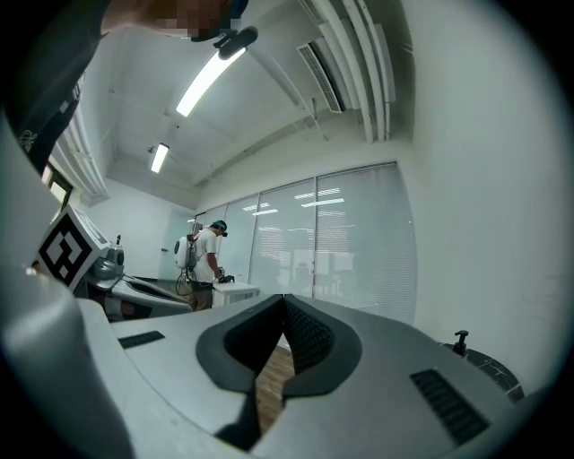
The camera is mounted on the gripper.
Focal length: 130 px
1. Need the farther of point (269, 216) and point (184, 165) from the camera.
point (184, 165)
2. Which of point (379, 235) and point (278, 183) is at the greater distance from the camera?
point (278, 183)
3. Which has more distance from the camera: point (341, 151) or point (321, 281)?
point (341, 151)
